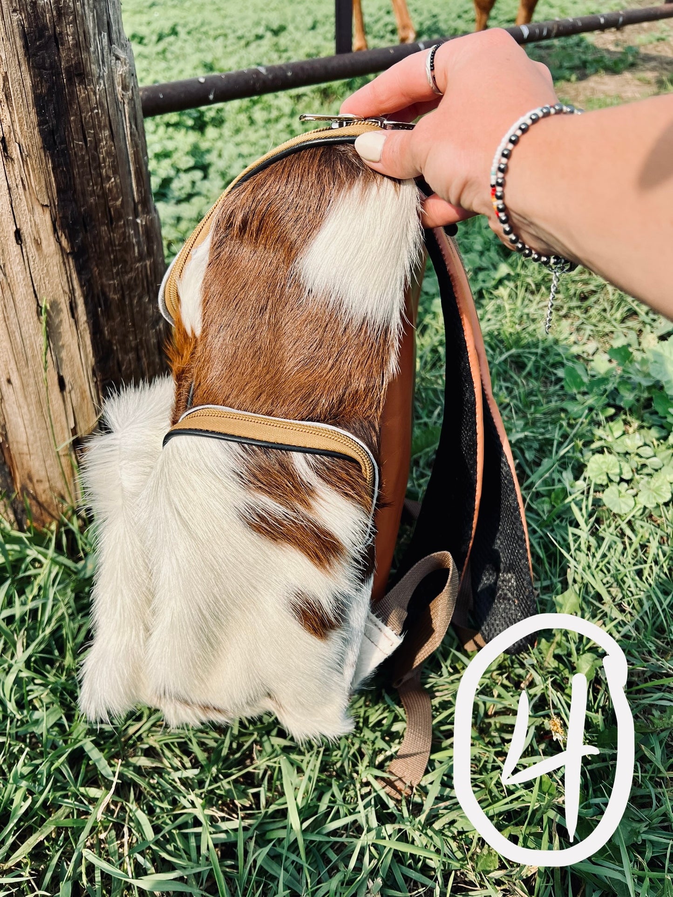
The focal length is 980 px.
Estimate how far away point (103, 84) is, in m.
0.581
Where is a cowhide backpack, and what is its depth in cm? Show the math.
Location: (301, 466)
Edges: (258, 713), (344, 126)
Size in pixels = sqrt((344 - 258)^2 + (713 - 126)^2) = 593 px
Physical size: about 33.4 cm
Depth = focal length * physical size / size in pixels = 980 * 33.4 / 593 = 55.2 cm
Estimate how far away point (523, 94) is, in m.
0.480
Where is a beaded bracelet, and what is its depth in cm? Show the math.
Location: (502, 207)
Edges: (518, 119), (545, 331)
Size in pixels = sqrt((545 - 518)^2 + (331 - 119)^2) = 214 px
Physical size: about 10.4 cm
Depth = focal length * physical size / size in pixels = 980 * 10.4 / 214 = 47.6 cm
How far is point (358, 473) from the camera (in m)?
0.539
